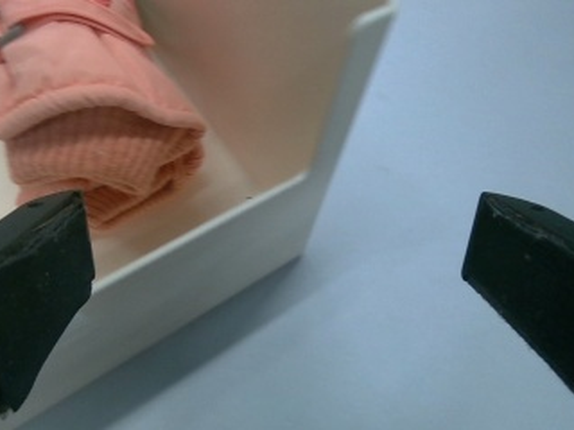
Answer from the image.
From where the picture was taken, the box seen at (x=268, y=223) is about 15 cm away.
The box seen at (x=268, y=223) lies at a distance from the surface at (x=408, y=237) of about 11 cm.
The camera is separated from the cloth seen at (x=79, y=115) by 14 cm.
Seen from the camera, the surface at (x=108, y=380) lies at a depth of 18 cm.
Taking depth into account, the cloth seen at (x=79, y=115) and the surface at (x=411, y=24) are 30 cm apart.
